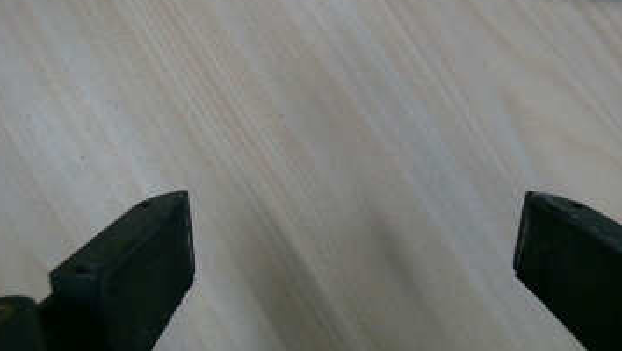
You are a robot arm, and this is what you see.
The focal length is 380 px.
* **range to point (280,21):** 15 centimeters
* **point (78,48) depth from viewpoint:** 14 centimeters
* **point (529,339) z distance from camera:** 13 centimeters
